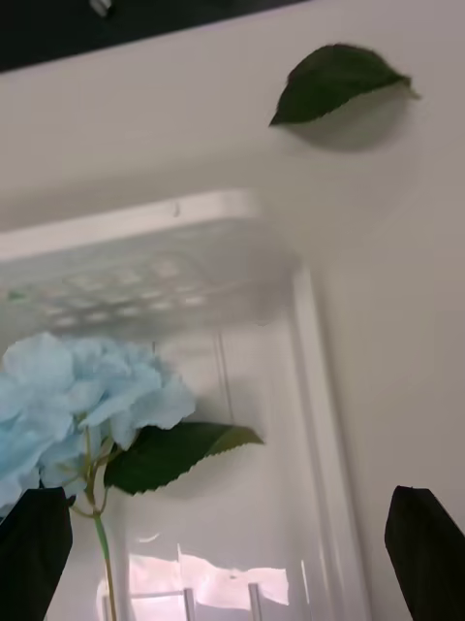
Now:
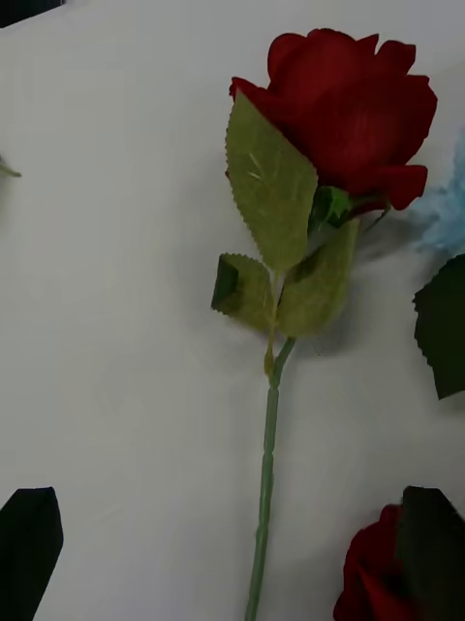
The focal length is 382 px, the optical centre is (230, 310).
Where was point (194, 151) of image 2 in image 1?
out of view
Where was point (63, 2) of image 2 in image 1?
out of view
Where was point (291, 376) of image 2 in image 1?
out of view
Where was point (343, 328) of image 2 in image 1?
out of view
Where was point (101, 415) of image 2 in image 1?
out of view
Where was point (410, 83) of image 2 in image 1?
out of view
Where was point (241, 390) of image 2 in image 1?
out of view
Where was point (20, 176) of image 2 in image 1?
[421, 98]
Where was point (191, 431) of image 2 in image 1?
out of view
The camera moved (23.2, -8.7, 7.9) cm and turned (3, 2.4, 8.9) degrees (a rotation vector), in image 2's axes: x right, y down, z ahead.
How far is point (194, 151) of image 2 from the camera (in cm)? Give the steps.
Same point in image 1: out of view, so can't triangulate
Estimated depth ≈ 21.6 cm
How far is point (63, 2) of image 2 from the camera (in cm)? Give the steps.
Same point in image 1: out of view, so can't triangulate
Estimated depth ≈ 24.0 cm
